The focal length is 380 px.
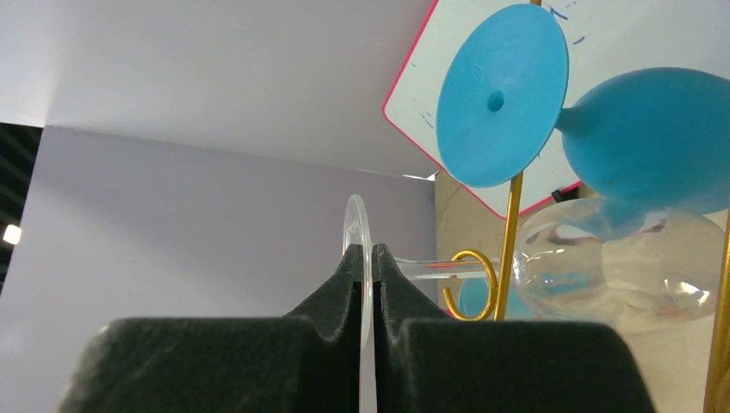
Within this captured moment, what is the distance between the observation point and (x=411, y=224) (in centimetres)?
100.8

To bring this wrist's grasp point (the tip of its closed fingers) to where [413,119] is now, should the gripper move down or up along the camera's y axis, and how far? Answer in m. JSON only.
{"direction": "up", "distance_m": 0.171}

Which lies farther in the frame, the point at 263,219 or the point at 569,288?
the point at 263,219

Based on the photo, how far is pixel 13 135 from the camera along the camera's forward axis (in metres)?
3.171

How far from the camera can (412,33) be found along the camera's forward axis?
1.744 ft

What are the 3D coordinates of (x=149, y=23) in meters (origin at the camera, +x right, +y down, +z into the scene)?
(-0.311, -0.264, 0.516)

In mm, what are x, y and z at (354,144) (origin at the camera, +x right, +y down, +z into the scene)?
(-41, -157, 859)

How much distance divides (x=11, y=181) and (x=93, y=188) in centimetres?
335.4

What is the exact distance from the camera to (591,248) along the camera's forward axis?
17.2 centimetres

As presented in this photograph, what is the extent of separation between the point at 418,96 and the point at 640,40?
0.962 feet

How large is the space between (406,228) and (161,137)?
2.057 feet

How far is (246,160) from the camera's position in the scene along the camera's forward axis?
920 millimetres

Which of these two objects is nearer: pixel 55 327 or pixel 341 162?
pixel 55 327

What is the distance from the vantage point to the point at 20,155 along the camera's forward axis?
3.180 m

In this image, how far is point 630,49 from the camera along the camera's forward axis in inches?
14.00

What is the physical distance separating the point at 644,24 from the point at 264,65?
0.500 metres

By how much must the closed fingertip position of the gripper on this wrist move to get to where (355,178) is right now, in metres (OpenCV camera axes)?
(-0.041, -0.106, 0.849)

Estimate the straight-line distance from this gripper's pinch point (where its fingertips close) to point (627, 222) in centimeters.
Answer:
12.8

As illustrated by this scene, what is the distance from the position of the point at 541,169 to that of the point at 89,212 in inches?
34.62

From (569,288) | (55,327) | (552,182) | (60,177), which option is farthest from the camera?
(60,177)

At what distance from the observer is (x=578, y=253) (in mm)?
171

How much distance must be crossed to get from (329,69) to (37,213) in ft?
2.219

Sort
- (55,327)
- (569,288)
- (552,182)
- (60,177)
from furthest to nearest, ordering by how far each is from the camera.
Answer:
(60,177)
(55,327)
(552,182)
(569,288)

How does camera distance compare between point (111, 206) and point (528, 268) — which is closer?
point (528, 268)

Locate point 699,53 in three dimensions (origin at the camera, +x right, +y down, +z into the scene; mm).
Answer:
(289, -140, 326)

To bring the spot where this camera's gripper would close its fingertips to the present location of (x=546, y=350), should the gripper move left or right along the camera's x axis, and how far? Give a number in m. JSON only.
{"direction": "right", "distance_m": 0.017}

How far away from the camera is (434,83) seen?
53.8cm
